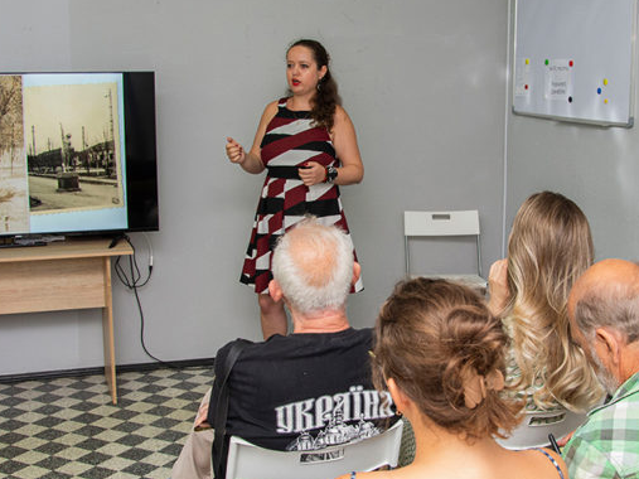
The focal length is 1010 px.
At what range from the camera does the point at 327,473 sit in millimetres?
2521

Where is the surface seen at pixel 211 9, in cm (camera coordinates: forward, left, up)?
(535, 56, 121)

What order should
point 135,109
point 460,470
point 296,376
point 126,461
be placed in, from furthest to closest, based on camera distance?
point 135,109
point 126,461
point 296,376
point 460,470

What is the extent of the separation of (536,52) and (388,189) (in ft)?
3.74

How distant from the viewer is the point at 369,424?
8.25ft

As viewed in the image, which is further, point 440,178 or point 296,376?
point 440,178

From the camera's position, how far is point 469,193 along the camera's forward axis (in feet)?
19.5

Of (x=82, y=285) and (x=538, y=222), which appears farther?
(x=82, y=285)

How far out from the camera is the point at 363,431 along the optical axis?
2.51m

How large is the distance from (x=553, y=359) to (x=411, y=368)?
3.59 ft

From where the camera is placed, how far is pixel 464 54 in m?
5.80

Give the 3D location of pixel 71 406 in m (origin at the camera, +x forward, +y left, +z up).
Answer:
(4.96, 1.18, -0.80)

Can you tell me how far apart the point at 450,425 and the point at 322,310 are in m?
1.02

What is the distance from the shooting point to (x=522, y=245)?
2.80 metres

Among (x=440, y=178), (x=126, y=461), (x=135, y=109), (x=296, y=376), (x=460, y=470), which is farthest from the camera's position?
(x=440, y=178)

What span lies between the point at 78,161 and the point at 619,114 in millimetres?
2605

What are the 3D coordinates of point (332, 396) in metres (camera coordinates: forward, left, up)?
(2.46, -0.03, -0.38)

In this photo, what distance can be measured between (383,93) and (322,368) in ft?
11.4

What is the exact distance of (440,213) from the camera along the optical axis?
18.7ft

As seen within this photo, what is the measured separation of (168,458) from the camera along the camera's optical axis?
4.27 metres

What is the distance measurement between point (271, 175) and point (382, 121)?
1.01 meters

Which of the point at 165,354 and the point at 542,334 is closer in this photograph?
the point at 542,334

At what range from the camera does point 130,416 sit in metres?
4.80
